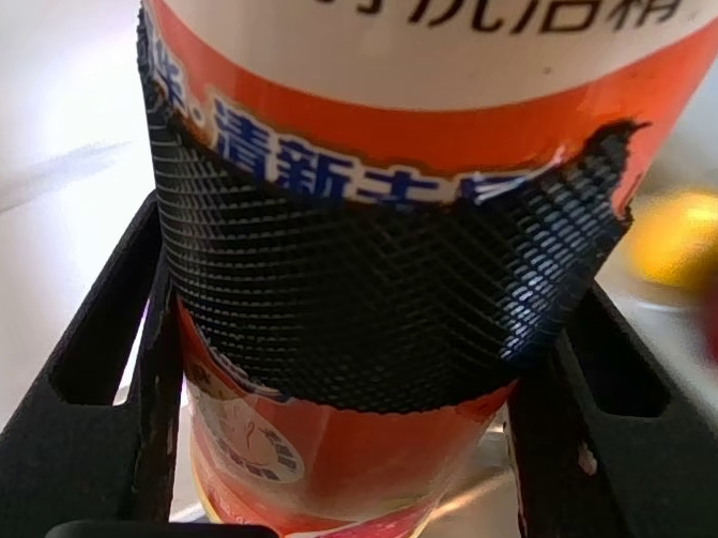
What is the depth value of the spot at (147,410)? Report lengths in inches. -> 3.4
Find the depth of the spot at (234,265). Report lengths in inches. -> 3.0
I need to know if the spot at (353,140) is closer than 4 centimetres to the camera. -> No
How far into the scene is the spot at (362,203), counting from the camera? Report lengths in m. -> 0.066
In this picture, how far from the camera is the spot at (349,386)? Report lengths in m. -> 0.086
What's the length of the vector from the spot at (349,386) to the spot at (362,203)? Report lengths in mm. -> 29
